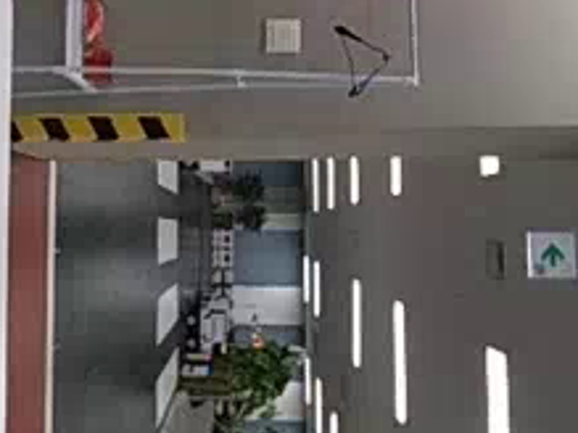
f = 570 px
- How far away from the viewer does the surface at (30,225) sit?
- approx. 263.6 centimeters
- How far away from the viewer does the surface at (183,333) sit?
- approx. 923.7 centimeters
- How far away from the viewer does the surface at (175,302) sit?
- approx. 821.3 centimeters
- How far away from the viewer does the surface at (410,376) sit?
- approx. 634.1 centimeters
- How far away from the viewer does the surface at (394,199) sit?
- approx. 680.9 centimeters
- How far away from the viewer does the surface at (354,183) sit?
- approx. 892.9 centimeters
